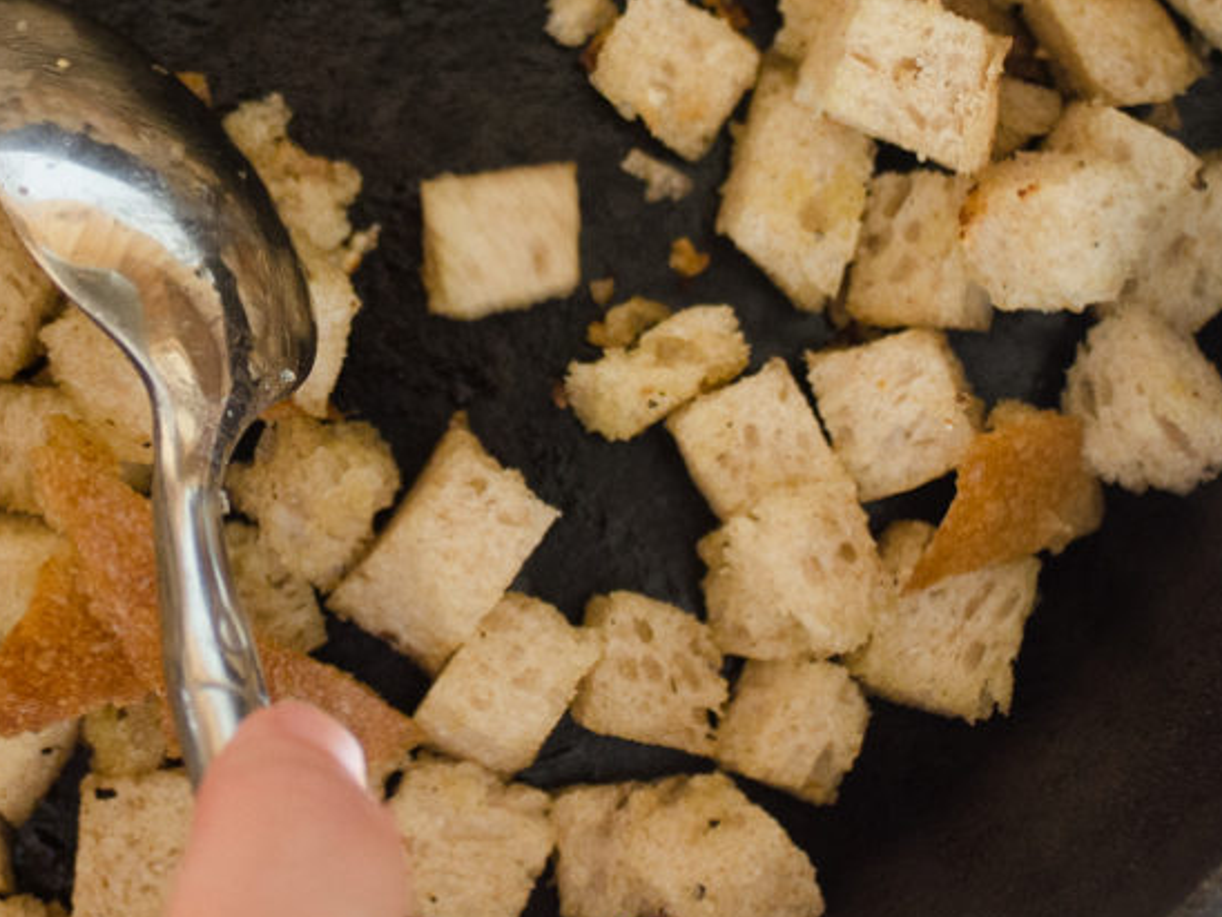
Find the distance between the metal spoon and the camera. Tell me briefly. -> Estimated at 0.283 m.
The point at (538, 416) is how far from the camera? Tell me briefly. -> Estimated at 0.307 m.
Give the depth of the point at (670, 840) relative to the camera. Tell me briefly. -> 0.295 m.
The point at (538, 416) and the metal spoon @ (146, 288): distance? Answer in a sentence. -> My estimate is 0.050 m.
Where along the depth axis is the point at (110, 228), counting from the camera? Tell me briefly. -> Looks like 0.282 m.
